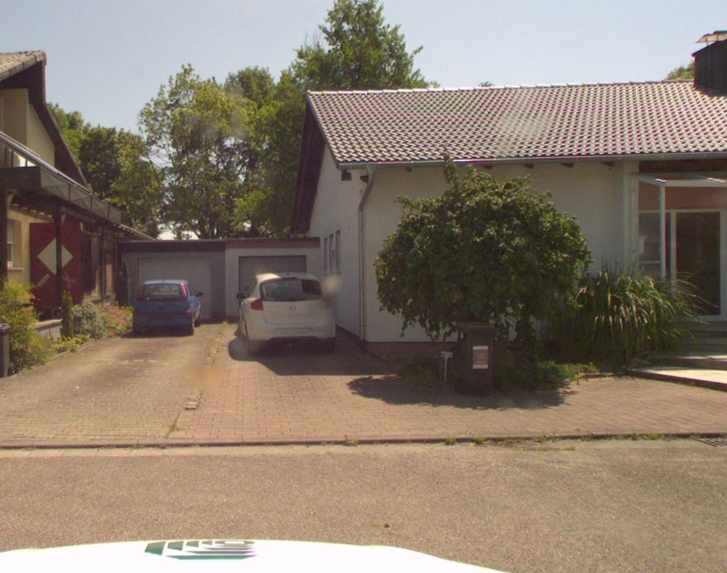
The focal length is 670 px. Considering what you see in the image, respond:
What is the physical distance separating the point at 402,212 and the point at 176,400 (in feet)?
15.1

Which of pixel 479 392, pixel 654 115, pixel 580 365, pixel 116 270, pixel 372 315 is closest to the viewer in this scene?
pixel 479 392

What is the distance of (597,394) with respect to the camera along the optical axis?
31.5 ft

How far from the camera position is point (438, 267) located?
9.58 m

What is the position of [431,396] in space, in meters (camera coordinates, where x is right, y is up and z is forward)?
(0.74, -1.39, 9.05)

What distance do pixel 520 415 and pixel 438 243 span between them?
2.66 m

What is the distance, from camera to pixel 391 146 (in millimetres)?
13524

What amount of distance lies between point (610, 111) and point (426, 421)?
37.1ft

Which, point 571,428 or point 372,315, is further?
point 372,315

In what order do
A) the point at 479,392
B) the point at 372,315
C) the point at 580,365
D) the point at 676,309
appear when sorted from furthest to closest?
the point at 372,315, the point at 676,309, the point at 580,365, the point at 479,392

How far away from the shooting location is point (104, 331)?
1606 centimetres

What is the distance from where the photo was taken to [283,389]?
939 cm

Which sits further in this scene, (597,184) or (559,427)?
(597,184)

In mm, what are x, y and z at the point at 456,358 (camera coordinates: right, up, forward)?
(1176, -1022, 10249)

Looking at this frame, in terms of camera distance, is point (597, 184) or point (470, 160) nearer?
point (470, 160)

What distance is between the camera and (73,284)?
16176 mm

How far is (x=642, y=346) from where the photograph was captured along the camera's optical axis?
11.8m

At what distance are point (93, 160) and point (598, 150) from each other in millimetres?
49384

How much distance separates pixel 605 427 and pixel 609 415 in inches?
27.3

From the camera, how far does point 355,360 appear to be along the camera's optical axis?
12.5m

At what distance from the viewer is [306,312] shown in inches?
506

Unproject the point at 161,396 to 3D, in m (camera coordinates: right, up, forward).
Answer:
(-2.71, -1.45, 8.58)

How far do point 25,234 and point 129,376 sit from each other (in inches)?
306
